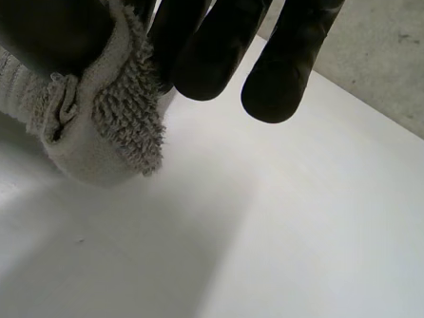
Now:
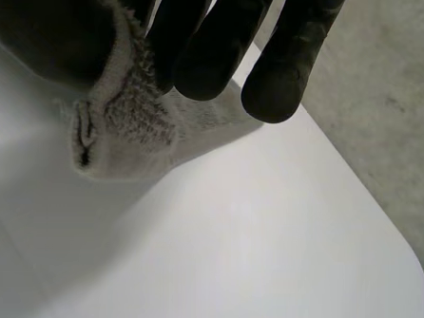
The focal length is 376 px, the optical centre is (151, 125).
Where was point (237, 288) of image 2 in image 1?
[343, 240]
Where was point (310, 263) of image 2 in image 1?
[398, 205]
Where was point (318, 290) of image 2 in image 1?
[421, 229]
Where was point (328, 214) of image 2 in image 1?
[390, 158]
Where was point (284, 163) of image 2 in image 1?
[327, 121]
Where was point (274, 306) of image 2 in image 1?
[387, 251]
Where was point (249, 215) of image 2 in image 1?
[320, 170]
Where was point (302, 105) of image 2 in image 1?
[317, 72]
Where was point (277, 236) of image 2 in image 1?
[355, 186]
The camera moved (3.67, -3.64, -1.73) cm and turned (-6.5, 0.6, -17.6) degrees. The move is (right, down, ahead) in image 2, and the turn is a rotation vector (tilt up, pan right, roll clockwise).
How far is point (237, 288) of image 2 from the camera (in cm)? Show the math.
Same point in image 1: (343, 240)
Lens distortion: small
Without the rotation = (343, 240) rotated by (6.5, -0.6, 17.6) degrees = (296, 244)
Shift in x = 296 − 237 = 59 px
Pixels from centre = 296 − 151 = 145 px
Depth = (focal length × move right − pixels from centre × move ahead) / shift = (376 × 3.67 − 145 × (-1.73)) / 59 = (1379.92 − (-250.85)) / 59 = 1630.77 / 59 = 27.6 cm
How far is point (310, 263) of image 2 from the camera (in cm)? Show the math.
Same point in image 1: (398, 205)
Lens distortion: small
Without the rotation = (398, 205) rotated by (6.5, -0.6, 17.6) degrees = (358, 229)
Shift in x = 358 − 310 = 48 px
Pixels from centre = 358 − 151 = 207 px
Depth = (focal length × move right − pixels from centre × move ahead) / shift = (376 × 3.67 − 207 × (-1.73)) / 48 = (1379.92 − (-358.11)) / 48 = 1738.03 / 48 = 36.2 cm
